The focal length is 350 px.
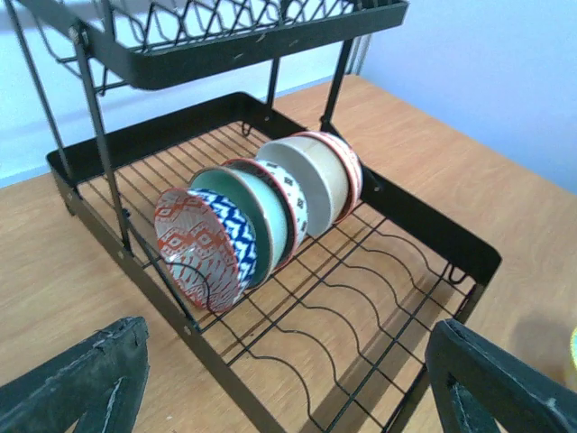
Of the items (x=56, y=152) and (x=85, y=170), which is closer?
(x=56, y=152)

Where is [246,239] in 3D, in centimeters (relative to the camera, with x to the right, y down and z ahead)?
(-3.1, 2.1, 28.5)

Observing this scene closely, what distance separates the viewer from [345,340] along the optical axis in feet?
1.13

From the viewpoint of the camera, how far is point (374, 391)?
31.6 cm

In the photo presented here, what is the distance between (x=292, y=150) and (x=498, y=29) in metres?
0.50

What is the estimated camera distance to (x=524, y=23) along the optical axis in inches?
22.47

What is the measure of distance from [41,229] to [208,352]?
0.25 meters

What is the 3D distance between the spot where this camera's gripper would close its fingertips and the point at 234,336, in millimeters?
253

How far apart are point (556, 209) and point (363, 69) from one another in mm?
484

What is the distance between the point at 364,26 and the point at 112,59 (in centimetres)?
18.6

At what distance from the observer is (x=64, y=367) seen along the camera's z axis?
64 mm

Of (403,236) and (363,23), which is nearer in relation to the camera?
(363,23)

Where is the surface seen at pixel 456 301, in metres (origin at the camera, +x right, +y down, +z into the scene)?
(0.194, 0.100, 0.397)

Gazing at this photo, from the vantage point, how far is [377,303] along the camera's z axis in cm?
38.0

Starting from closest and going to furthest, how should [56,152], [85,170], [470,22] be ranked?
[56,152] < [85,170] < [470,22]

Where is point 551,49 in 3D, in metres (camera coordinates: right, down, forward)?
(0.425, -0.263, 0.560)

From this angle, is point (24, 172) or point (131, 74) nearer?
point (131, 74)

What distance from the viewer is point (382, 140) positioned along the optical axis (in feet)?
2.03

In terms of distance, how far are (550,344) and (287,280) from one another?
29.4 cm

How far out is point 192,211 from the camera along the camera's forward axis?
334 millimetres

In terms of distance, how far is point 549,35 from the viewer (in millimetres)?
556

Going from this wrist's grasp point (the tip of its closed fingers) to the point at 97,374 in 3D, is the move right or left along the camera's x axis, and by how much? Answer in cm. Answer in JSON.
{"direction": "left", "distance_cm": 3.9}

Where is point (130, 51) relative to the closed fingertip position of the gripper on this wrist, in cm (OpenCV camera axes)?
(-7.0, -10.7, 6.2)

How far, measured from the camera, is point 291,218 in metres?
0.32

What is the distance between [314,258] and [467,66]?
0.51 m

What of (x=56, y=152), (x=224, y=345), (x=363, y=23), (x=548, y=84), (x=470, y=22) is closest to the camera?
(x=363, y=23)

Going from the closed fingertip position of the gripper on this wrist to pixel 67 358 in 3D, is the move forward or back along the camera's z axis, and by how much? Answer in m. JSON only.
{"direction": "back", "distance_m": 0.028}
